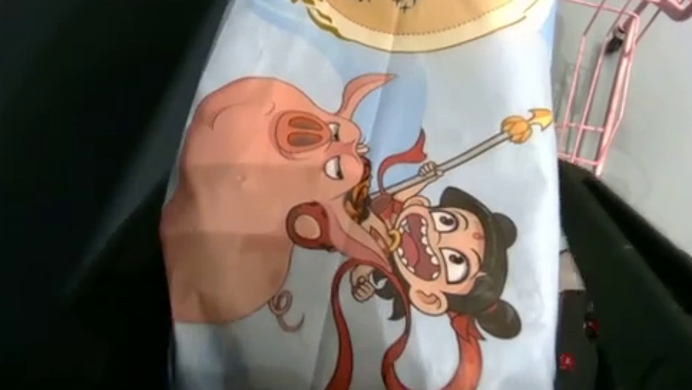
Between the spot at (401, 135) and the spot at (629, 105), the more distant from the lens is the spot at (629, 105).
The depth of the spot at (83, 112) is nine inches.
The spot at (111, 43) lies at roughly nine inches from the camera.
